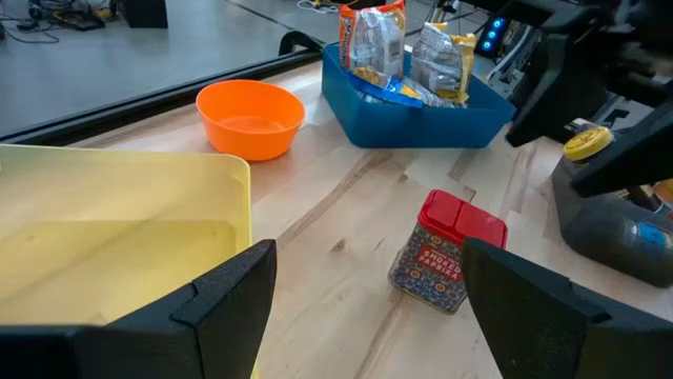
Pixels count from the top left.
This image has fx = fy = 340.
Quick one: is the jar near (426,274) right or left of the gripper in the frame?
=> right
From the camera's point of view, does the jar need to move closer or farther to get to the blue bin near (382,125)?
=> farther
Which lateral side of the blue bin near (382,125), as seen in the photo, are the fingertips on?
=> left
